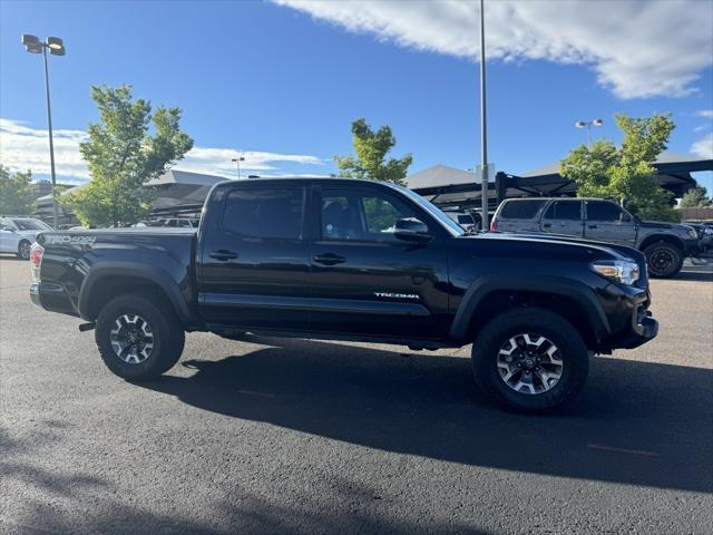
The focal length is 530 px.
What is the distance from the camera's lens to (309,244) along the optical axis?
4.62 metres

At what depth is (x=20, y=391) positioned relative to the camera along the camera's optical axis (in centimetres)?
481

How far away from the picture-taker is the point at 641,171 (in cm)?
1848

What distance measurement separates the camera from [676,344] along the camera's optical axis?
6387 mm

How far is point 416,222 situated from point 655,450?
2.37 metres

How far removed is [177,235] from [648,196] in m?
18.7

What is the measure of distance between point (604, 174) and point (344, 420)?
755 inches

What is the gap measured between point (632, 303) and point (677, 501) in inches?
61.3

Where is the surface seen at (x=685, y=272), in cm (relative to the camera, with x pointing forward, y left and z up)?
(1481, -925, -14)

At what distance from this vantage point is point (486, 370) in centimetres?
425

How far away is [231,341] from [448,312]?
3425 mm

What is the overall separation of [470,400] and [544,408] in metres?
0.63

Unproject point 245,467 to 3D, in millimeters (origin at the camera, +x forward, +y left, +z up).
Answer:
(3396, 714, -1288)

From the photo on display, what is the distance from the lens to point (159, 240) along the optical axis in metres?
4.99

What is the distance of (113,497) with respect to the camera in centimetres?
303

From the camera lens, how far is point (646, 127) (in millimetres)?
19469

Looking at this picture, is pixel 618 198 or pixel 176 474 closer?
pixel 176 474

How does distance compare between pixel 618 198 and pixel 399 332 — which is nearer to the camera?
pixel 399 332

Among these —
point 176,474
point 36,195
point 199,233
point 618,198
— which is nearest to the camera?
point 176,474

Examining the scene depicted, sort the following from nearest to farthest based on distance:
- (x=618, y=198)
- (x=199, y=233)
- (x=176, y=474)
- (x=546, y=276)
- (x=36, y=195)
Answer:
(x=176, y=474)
(x=546, y=276)
(x=199, y=233)
(x=618, y=198)
(x=36, y=195)

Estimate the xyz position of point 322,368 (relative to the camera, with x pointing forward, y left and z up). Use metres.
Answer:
(5.54, 0.36, -1.06)

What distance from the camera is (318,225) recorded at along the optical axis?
4.68 metres

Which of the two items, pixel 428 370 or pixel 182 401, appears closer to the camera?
pixel 182 401
